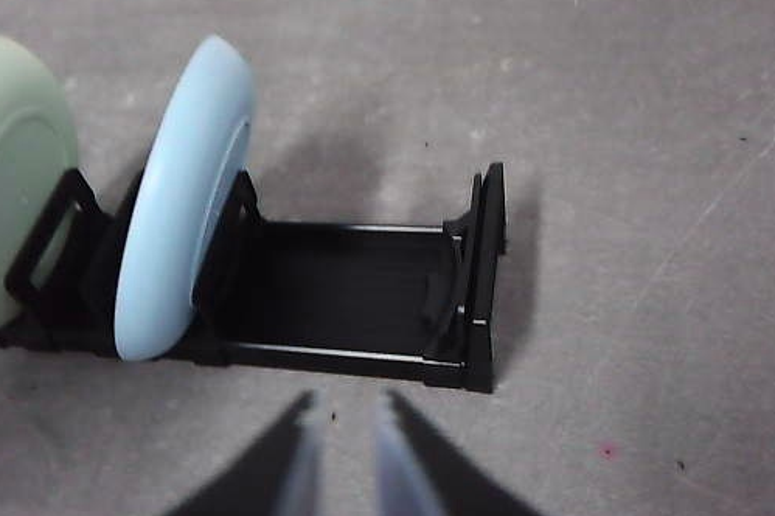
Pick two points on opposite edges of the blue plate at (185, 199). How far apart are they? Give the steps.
True size ≈ 18.1 cm
Edge pixels: (129, 360), (234, 49)
Apparent size = √((234 - 129)² + (360 - 49)²) = 328 px
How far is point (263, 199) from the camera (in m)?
0.556
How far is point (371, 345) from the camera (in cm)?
44.9
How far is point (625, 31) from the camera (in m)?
0.589
